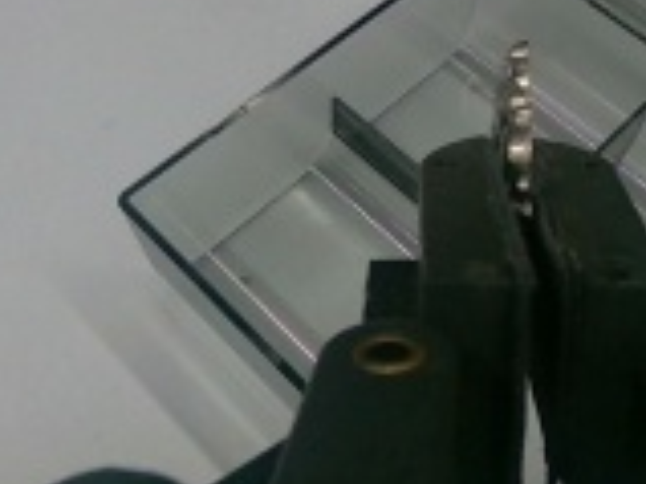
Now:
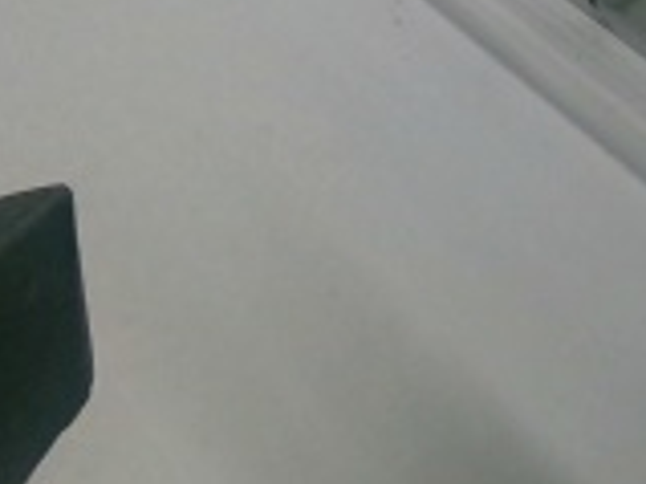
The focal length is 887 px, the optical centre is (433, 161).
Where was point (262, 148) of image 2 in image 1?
out of view
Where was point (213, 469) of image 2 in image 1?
out of view
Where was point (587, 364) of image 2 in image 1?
out of view
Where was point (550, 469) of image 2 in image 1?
out of view
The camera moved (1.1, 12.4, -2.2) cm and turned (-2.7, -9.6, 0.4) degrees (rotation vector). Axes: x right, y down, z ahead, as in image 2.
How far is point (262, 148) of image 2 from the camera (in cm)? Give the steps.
Match in image 1: out of view, so can't triangulate
Depth by eye: about 19.9 cm
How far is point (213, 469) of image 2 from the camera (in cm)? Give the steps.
Match in image 1: out of view, so can't triangulate
Depth by eye: about 16.3 cm
